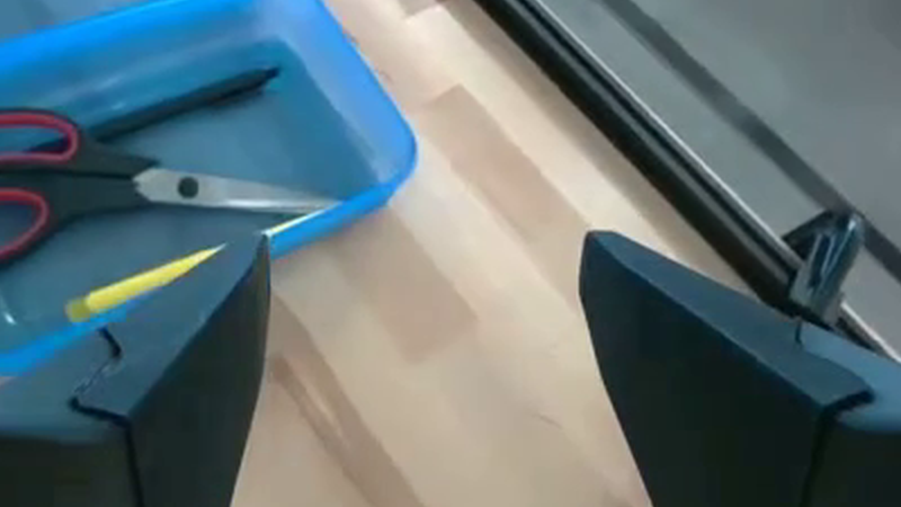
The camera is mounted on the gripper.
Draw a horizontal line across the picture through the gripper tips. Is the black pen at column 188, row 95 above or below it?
above
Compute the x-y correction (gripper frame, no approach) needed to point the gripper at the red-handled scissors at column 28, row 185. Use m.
0.16 metres to the left, 0.07 metres down
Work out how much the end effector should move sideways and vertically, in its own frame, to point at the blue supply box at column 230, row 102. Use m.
0.09 metres to the left, 0.06 metres down
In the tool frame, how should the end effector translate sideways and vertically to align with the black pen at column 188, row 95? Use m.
0.11 metres to the left, 0.05 metres down
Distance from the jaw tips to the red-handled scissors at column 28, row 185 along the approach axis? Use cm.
roughly 20 centimetres
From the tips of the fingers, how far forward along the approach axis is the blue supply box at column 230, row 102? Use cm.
roughly 27 centimetres
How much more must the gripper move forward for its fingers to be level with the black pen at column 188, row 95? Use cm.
roughly 26 centimetres
